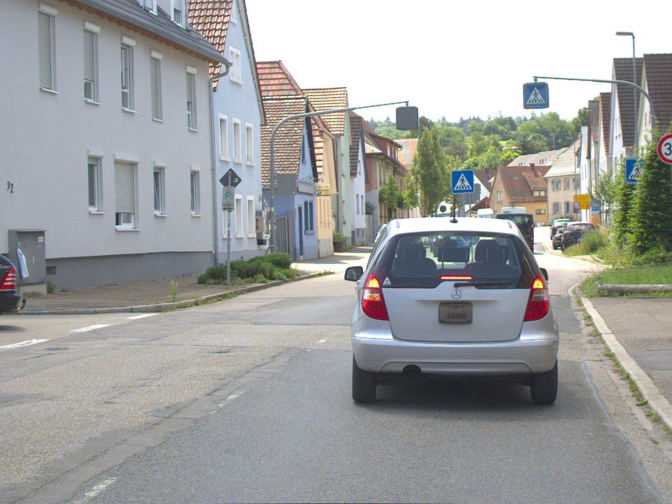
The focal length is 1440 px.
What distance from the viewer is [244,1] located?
47.2 metres

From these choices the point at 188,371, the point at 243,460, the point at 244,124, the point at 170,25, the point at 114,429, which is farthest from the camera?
the point at 244,124

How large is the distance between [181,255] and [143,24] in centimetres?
708

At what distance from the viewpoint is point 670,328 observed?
20188 mm

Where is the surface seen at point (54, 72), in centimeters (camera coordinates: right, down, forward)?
(-604, -382, 3081)

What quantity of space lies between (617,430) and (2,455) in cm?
462

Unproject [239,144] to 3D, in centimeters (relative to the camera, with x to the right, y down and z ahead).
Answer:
(-317, -350, 4715)

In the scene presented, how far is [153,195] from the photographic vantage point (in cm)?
3709

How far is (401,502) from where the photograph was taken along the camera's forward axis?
8100 millimetres

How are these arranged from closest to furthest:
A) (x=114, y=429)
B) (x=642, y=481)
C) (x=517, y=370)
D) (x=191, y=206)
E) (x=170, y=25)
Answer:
(x=642, y=481) < (x=114, y=429) < (x=517, y=370) < (x=170, y=25) < (x=191, y=206)

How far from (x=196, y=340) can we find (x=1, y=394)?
6.43 metres

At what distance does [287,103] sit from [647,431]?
5105 cm

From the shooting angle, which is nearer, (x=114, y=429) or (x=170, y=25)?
(x=114, y=429)

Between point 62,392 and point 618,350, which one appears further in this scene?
point 618,350

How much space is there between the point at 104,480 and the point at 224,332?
12.0 metres

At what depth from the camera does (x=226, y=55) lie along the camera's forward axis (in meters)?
42.4

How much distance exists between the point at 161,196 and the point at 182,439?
27.8m

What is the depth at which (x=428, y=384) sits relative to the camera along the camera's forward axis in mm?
12057

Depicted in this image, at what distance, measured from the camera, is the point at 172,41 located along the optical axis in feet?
125

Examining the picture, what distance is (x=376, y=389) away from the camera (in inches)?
475

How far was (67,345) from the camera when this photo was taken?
18.8 meters

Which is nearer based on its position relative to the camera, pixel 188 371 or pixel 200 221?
pixel 188 371

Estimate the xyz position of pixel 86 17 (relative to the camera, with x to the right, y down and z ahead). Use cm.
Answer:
(-566, -530, 3265)
